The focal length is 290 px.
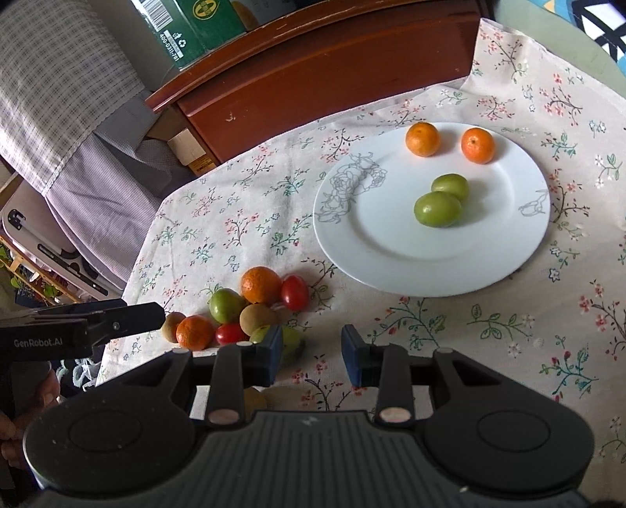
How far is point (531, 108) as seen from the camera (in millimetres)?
219

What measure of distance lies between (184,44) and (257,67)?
0.104 m

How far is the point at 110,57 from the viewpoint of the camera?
0.416 meters

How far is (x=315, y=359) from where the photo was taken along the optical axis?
0.191m

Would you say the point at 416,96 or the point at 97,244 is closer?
the point at 416,96

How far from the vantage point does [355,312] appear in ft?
0.651

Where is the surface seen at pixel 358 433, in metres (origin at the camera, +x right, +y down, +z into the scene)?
(0.010, 0.033, 0.050)

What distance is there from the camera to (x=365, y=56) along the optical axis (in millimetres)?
288

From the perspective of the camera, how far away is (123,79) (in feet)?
1.518

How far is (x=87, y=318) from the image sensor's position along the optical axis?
13.1 centimetres

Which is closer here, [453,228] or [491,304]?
[491,304]

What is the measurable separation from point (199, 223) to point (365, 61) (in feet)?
0.989

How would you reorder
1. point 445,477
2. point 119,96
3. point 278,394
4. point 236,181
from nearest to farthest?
point 445,477, point 278,394, point 236,181, point 119,96

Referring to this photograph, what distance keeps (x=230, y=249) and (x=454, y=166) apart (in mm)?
240

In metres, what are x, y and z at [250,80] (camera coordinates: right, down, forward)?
(-0.076, -0.236, 0.319)

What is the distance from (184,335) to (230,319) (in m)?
0.045

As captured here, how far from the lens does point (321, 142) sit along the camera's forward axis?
13.26 inches

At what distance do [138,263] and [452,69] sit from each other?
20.31 inches

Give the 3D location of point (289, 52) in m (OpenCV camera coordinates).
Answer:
(-0.024, -0.255, 0.287)

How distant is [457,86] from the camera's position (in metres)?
0.291

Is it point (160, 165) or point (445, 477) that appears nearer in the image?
point (445, 477)

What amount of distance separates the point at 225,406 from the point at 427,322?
14.6 centimetres

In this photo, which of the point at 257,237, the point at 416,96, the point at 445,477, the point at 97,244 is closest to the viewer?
the point at 445,477
